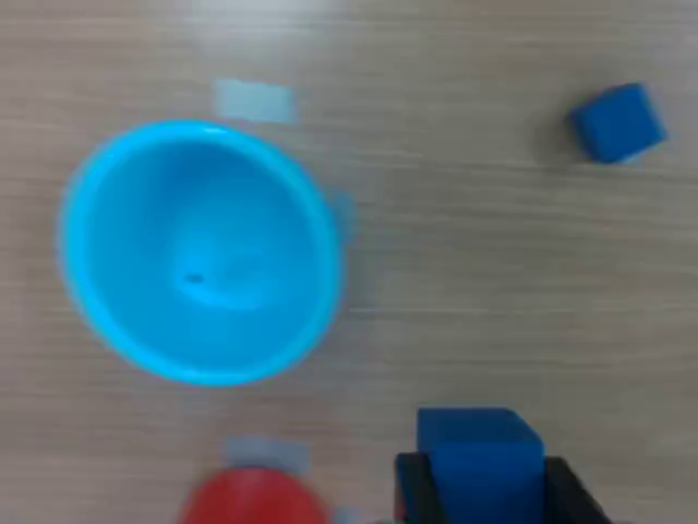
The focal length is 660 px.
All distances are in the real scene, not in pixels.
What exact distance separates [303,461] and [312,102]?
0.591 feet

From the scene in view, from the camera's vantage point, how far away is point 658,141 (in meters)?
0.270

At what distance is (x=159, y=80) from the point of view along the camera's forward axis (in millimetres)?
299

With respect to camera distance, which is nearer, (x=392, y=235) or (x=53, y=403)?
(x=392, y=235)

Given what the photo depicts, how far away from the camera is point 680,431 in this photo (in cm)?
32.9

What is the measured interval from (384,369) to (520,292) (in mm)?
76

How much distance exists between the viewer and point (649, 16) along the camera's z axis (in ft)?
0.924

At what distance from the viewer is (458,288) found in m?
0.316

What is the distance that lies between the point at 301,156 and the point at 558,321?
0.473 feet

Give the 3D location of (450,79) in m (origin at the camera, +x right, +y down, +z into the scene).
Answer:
(0.045, -0.081, 0.292)

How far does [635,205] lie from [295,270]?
0.156 metres

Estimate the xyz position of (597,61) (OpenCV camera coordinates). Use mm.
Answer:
(106, -86, 287)

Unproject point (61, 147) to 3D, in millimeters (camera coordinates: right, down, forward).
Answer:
(-131, -53, 309)

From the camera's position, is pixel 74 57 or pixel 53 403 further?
pixel 53 403

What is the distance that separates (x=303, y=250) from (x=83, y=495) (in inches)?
7.26

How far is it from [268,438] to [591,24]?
0.245 metres

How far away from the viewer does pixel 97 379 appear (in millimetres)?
339

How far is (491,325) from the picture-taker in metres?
0.320

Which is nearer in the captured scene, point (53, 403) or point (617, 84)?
point (617, 84)

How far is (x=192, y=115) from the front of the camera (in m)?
0.302

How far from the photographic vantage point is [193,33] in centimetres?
29.3
